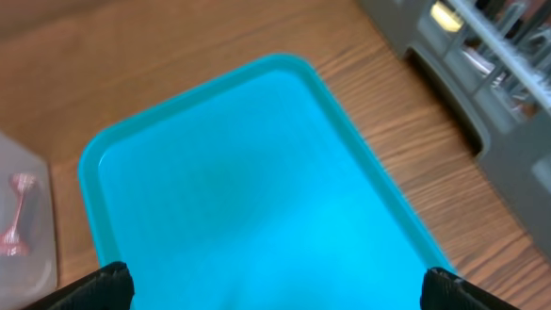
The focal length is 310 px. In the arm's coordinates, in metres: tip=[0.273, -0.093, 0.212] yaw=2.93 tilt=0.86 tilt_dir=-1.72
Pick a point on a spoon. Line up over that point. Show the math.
Spoon: pixel (9, 246)
Where the gripper would land: (292, 294)
Error right in the image ≈ -0.239 m
Error up in the image ≈ 0.035 m
Image right, in the arm's axes = (cos(yaw), sin(yaw)) = (cos(2.93), sin(2.93)) = (-0.978, 0.210)
Image up, in the arm's axes = (-sin(yaw), cos(yaw)) = (-0.210, -0.978)
Move = error right × image right + error up × image up = -0.239 × (-0.978, 0.210) + 0.035 × (-0.210, -0.978) = (0.226, -0.084) m
New position = tip + move = (0.273, -0.093) + (0.226, -0.084) = (0.499, -0.177) m
Distance to move = √(0.226² + (-0.084)²) = 0.241 m
Lined up before moving (within 0.02 m)? 0.241 ≥ 0.02, so no
